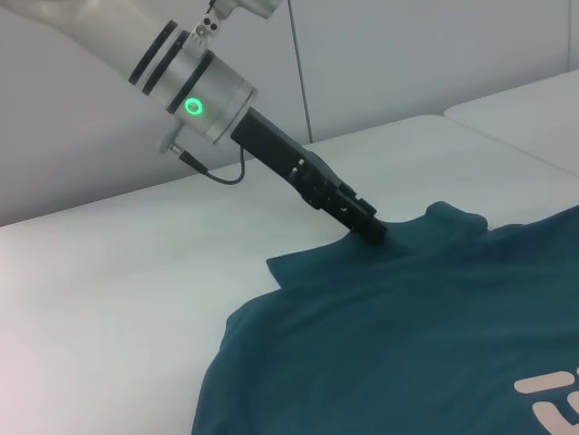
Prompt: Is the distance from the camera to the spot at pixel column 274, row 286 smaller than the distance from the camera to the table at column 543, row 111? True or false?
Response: True.

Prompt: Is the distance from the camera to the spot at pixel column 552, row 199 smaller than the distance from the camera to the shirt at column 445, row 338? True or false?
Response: False.

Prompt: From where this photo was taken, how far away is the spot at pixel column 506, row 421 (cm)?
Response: Approx. 36.9 cm.

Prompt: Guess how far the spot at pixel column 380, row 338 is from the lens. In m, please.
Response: Approx. 0.456 m.

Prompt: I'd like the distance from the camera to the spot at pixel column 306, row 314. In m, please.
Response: Approx. 0.493 m.

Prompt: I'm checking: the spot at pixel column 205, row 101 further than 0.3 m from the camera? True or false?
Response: True.

